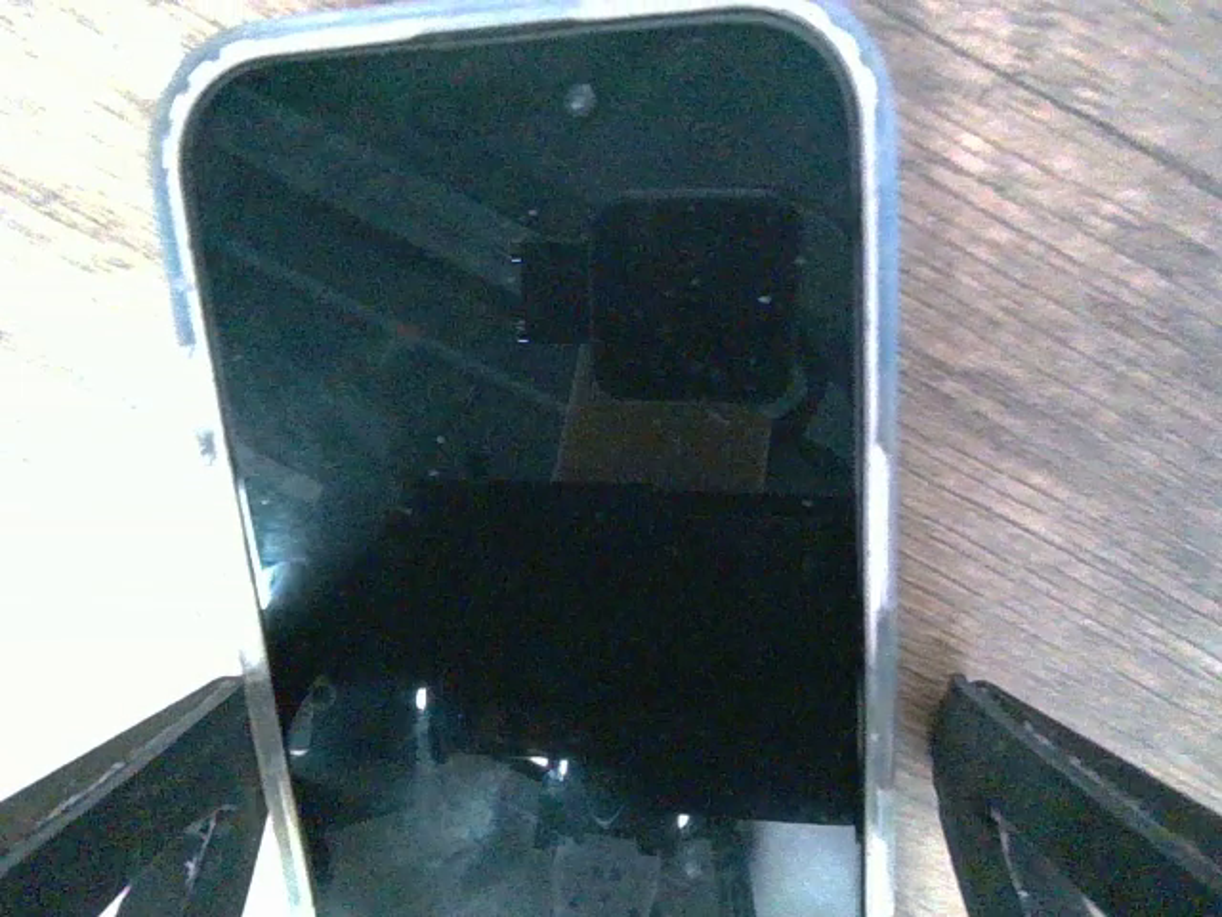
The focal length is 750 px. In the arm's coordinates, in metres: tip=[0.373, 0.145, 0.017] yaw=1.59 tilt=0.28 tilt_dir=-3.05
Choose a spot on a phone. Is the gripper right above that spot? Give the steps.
Phone: pixel (554, 478)
Spot straight below the gripper: (619, 727)
Error right in the image ≈ -0.007 m
Error up in the image ≈ 0.033 m
Image right, in the arm's axes = (cos(yaw), sin(yaw)) = (cos(1.59), sin(1.59)) = (-0.019, 1.000)
Image up, in the arm's axes = (-sin(yaw), cos(yaw)) = (-1.000, -0.019)
Move = error right × image right + error up × image up = -0.007 × (-0.019, 1.000) + 0.033 × (-1.000, -0.019) = (-0.033, -0.008) m
Goal = tip + move = (0.373, 0.145) + (-0.033, -0.008) = (0.340, 0.137) m
Length of the move = √((-0.033)² + (-0.008)²) = 0.034 m
Lined up (within 0.02 m)? 0.034 ≥ 0.02, so no
